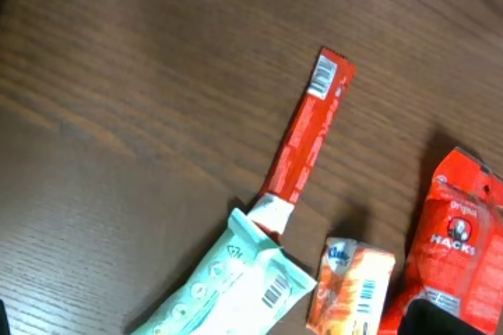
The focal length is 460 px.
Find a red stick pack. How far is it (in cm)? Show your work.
Location: (334, 71)
Edge pixels: (263, 227), (340, 55)
Span in the image = √((340 - 263)² + (227 - 55)²) = 188 px
Physical span ≈ 14.8 cm
Depth = focal length · physical span / span in the image = 460 · 14.8 / 188 = 36.2 cm
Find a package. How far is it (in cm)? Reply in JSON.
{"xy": [471, 237], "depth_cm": 33.2}
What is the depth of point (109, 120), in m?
0.333
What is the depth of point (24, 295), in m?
0.324
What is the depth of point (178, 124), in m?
0.341
